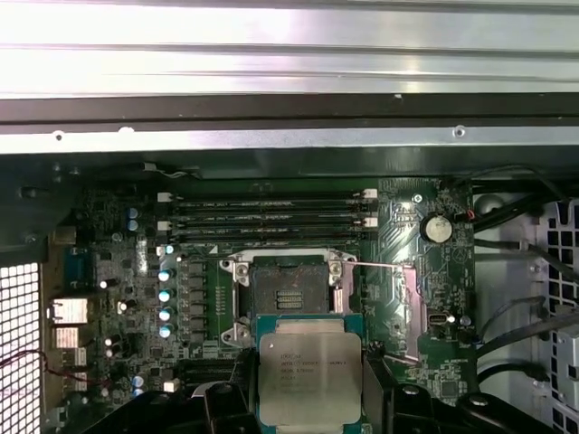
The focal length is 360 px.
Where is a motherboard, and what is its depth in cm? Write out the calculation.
Pixel: (175, 268)
Endpoints: (58, 298), (473, 287)
Size in the image = sqrt((473 - 58)**2 + (298 - 287)**2) = 415 px
Real size ~ 30.0 cm
Distance = focal length * real size / size in the image = 360 * 30.0 / 415 = 26.0 cm
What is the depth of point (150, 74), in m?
0.293
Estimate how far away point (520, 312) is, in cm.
28.6
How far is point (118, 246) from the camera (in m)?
0.269
